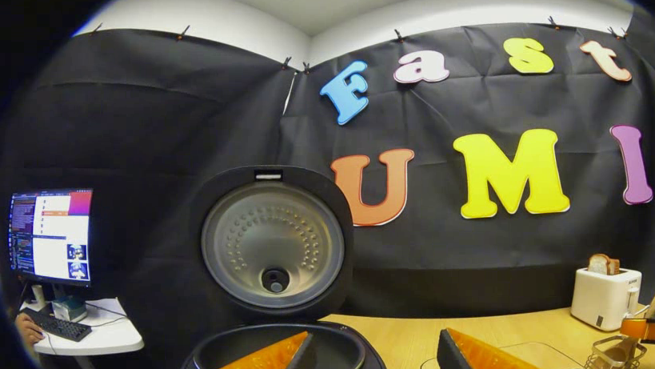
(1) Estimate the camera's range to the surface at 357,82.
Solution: approx. 100.2 centimeters
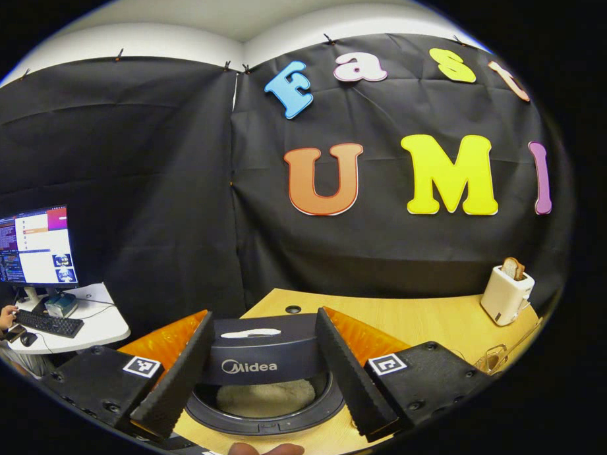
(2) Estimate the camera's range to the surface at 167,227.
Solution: approx. 73.3 centimeters
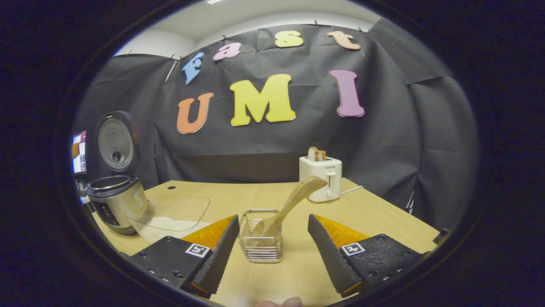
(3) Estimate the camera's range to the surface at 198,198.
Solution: approx. 56.8 centimeters
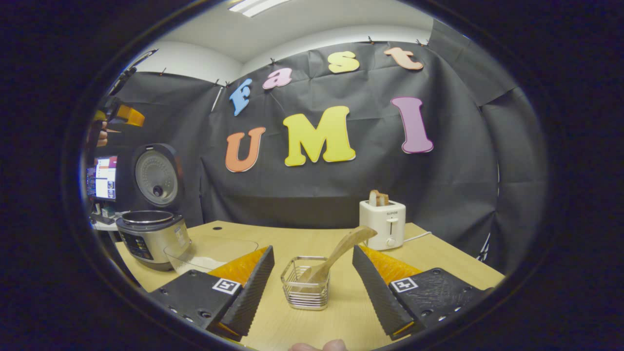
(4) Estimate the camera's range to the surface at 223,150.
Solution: approx. 100.2 centimeters
